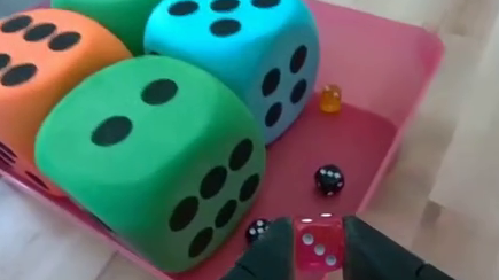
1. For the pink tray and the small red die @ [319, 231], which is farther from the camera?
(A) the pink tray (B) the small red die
A
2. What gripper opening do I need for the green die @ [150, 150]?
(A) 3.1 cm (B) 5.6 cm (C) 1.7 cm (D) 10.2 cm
D
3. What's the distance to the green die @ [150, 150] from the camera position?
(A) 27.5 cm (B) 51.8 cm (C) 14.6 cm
C
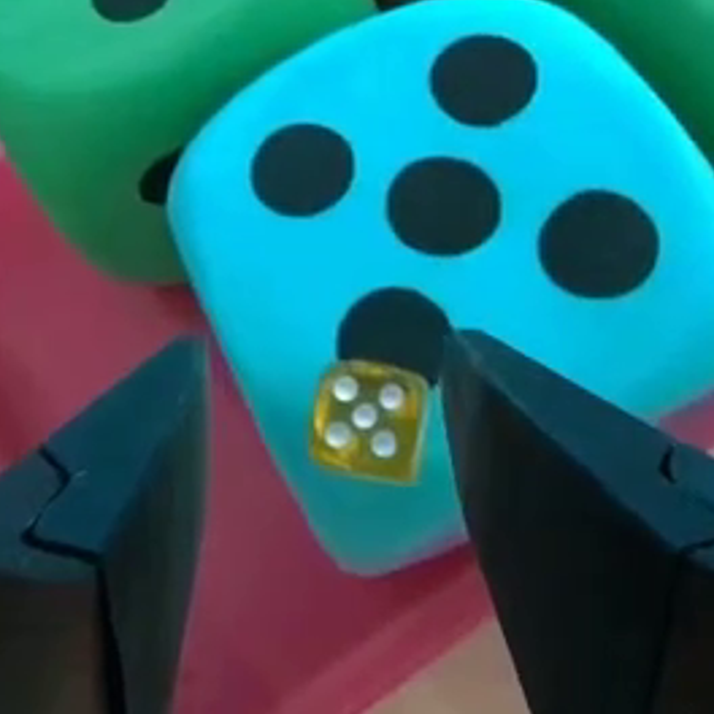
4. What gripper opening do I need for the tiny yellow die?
1.5 cm
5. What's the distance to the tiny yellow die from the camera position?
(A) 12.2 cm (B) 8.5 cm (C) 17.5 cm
A
